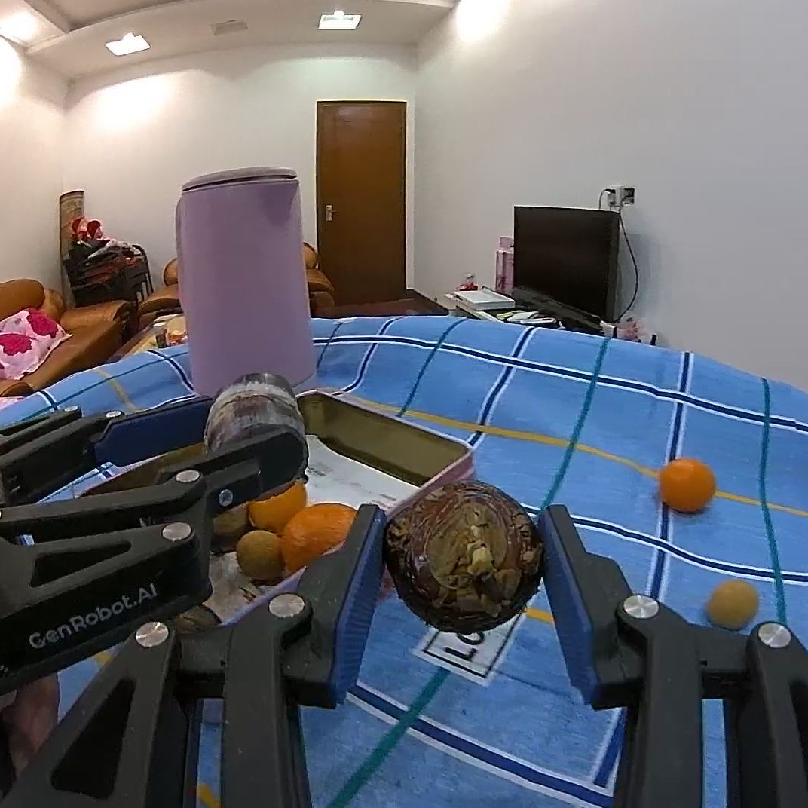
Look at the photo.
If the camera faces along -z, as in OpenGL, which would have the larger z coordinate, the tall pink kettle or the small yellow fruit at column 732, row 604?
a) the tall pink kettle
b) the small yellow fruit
b
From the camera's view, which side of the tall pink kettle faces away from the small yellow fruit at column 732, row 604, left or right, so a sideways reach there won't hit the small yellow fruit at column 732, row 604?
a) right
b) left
b
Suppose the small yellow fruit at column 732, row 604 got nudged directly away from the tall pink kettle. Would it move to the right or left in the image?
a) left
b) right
b
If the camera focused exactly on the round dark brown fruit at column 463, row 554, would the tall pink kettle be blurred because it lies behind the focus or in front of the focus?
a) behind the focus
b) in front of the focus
a
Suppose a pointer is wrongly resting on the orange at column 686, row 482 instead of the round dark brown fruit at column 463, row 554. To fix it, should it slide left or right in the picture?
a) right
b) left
b
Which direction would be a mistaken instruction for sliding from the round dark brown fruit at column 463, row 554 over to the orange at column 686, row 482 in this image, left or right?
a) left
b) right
a
